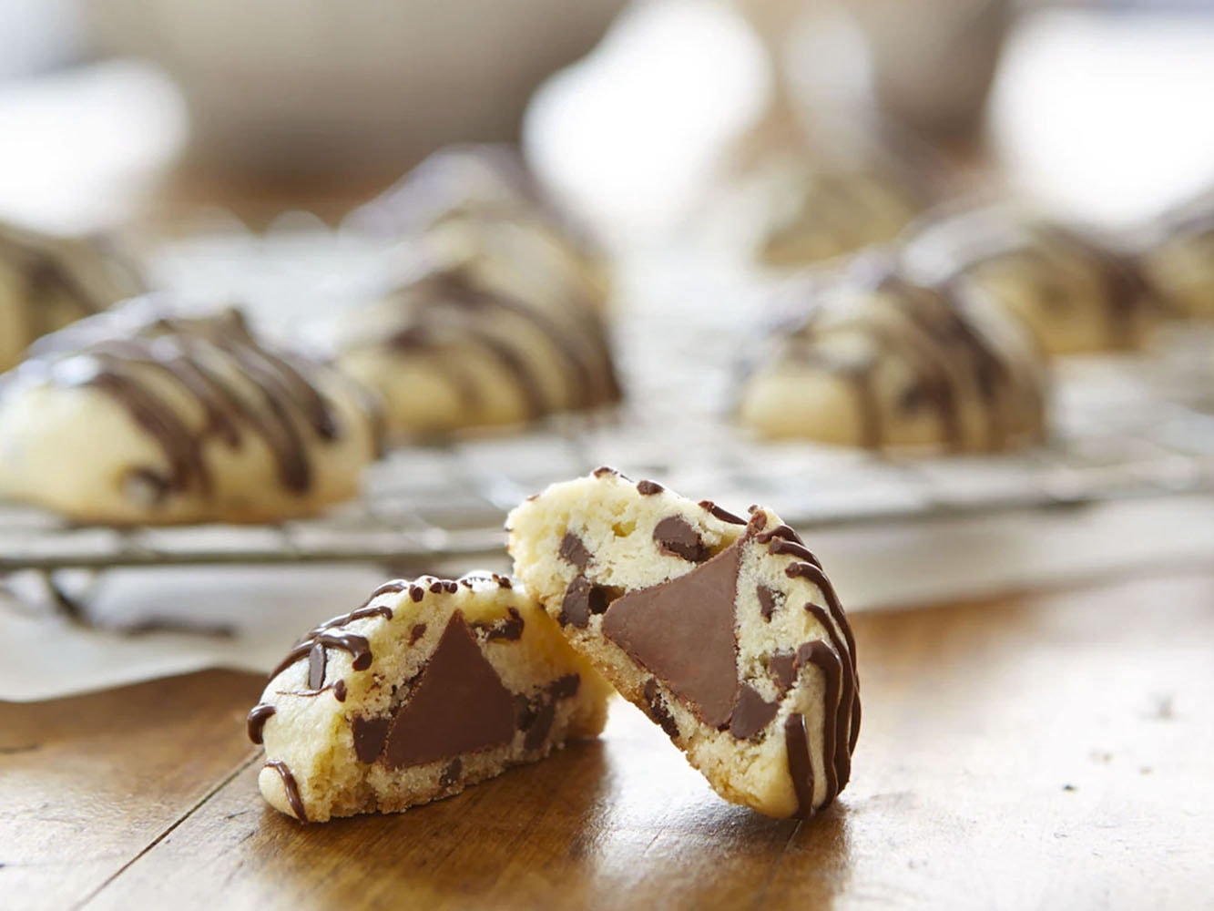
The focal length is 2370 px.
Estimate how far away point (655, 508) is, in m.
0.265
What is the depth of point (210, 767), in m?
0.271
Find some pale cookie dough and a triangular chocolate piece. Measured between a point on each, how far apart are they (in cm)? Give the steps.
Pale cookie dough: pixel (419, 700), depth: about 26.3 cm
Triangular chocolate piece: pixel (686, 636), depth: about 25.9 cm
Difference in the image plane: about 3.0 cm
Depth difference = 26.3 - 25.9 = 0.4 cm
Distance = sqrt(difference in the image plane^2 + depth difference^2) = sqrt(3.0^2 + 0.4^2) = 3.0 cm
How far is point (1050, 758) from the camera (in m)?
0.278
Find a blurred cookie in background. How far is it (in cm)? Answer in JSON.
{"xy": [895, 370], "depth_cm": 42.1}
